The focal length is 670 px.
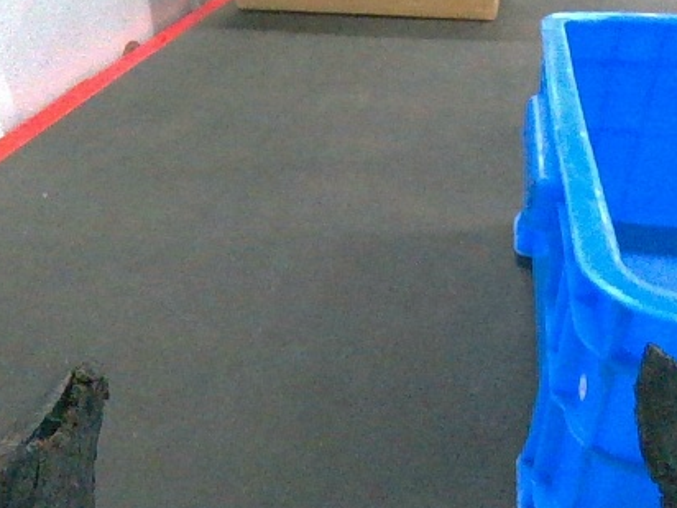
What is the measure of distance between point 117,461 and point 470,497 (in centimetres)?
19.1

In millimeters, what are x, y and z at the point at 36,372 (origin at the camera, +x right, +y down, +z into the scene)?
(-195, 77, 423)

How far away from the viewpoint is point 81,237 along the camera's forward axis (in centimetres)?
56.2

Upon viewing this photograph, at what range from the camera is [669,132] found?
0.488 metres

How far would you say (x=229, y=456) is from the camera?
366 mm

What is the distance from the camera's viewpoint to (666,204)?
1.701 feet

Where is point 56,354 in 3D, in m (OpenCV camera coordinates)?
(-0.188, 0.067, 0.436)

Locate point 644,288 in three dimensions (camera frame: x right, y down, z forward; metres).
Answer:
(0.093, 0.010, 0.207)

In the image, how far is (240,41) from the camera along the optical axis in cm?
104.7

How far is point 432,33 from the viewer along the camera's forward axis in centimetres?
107.1

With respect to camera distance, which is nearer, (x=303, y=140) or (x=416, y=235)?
(x=416, y=235)

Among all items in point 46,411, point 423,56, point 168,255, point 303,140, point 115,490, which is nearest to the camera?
point 46,411

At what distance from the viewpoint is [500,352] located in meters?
0.430

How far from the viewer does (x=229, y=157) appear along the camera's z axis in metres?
0.693

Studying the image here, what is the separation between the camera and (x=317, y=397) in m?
0.401

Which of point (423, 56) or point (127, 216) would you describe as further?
point (423, 56)

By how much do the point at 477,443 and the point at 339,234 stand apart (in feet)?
0.766

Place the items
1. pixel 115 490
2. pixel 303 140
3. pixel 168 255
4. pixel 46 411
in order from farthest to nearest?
pixel 303 140 → pixel 168 255 → pixel 115 490 → pixel 46 411

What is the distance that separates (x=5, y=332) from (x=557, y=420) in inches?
14.49

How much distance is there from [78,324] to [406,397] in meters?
0.235

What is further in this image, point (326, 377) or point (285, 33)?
point (285, 33)

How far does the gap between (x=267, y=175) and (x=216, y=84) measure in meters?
0.286

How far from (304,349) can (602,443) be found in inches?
8.69
